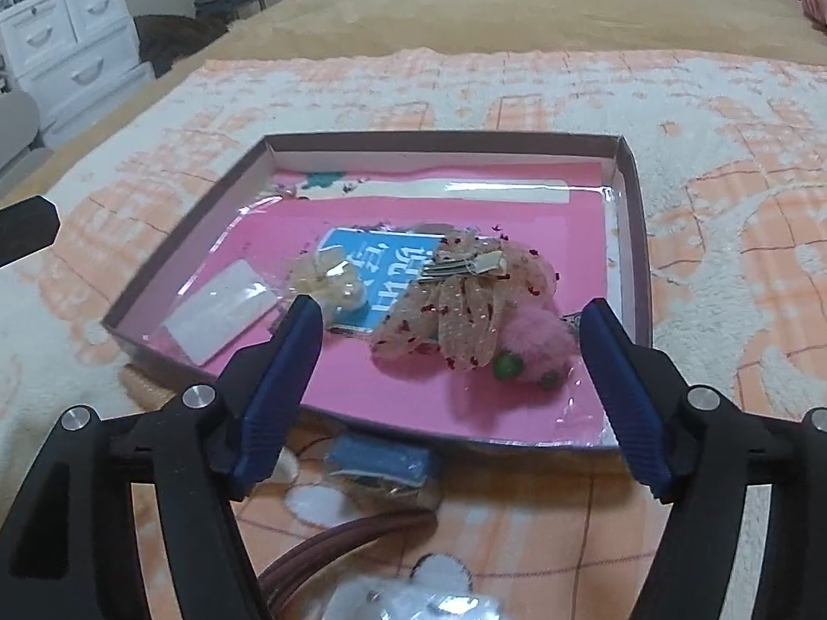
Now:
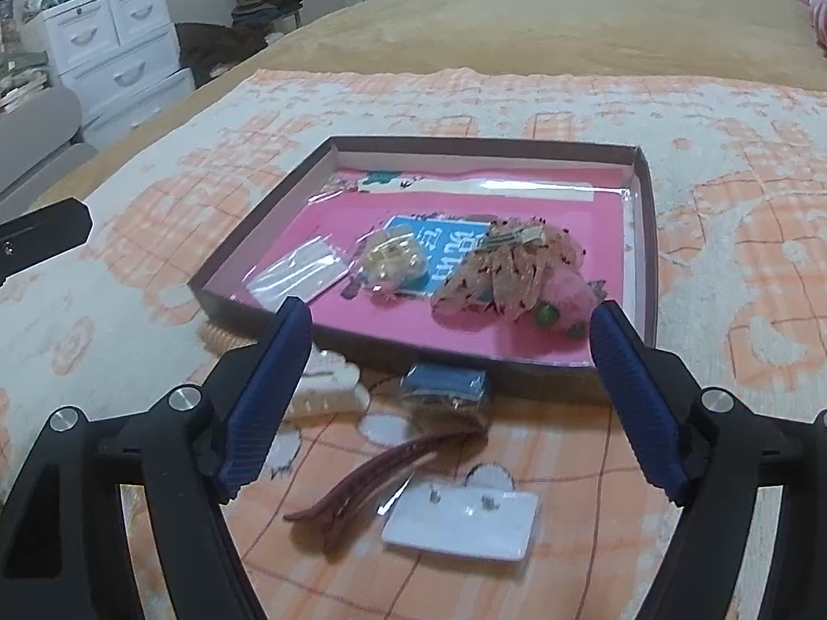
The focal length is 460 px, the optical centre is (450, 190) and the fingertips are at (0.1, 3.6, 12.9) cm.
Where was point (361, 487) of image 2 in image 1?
[297, 571]
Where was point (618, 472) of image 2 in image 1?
[598, 565]
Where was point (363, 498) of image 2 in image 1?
[300, 582]
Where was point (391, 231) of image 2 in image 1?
[319, 255]
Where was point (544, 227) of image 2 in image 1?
[505, 249]
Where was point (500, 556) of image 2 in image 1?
out of view
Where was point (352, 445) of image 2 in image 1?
[279, 524]
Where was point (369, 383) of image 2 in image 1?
[297, 446]
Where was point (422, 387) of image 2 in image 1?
[351, 466]
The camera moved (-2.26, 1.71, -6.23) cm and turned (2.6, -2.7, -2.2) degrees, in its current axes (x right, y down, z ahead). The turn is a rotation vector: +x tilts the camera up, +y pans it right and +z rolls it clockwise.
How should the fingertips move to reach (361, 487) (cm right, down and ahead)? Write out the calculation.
Match in image 1: (297, 571)
Lens distortion: too large to triangulate
Depth ≈ 17.8 cm
Right of the camera ≈ -4.2 cm
Down from the camera ≈ 13.8 cm
From the fingertips = (right, down, depth) - fingertips = (-4.2, 13.8, 17.8) - (0.1, 3.6, 12.9) = (-4.3, 10.2, 4.9) cm
Would the fingertips close on that exact spot? no
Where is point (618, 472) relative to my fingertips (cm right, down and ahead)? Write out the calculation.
Match in image 1: (598, 565)
Lens distortion: too large to triangulate
Depth ≈ 18.0 cm
Right of the camera ≈ 8.1 cm
Down from the camera ≈ 13.6 cm
From the fingertips = (right, down, depth) - fingertips = (8.1, 13.6, 18.0) - (0.1, 3.6, 12.9) = (8.0, 10.0, 5.1) cm
Would the fingertips close on that exact spot? no
